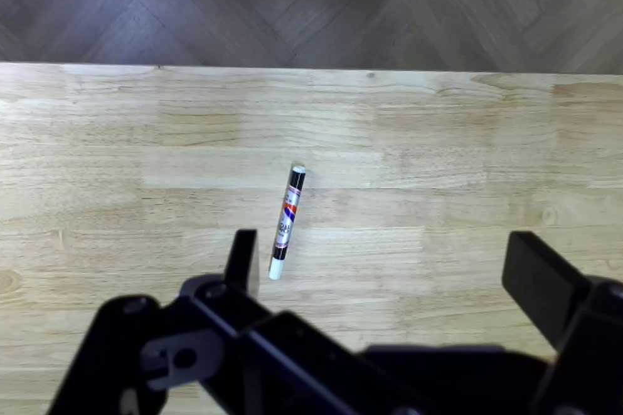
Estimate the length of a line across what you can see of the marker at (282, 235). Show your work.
Real span ~ 14.8 cm
Endpoints: (272, 279), (299, 166)
Span in the image = sqrt((299 - 272)**2 + (279 - 166)**2) = 116 px
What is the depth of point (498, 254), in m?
0.60
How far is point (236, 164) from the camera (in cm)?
53.5
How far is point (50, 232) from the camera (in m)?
0.54
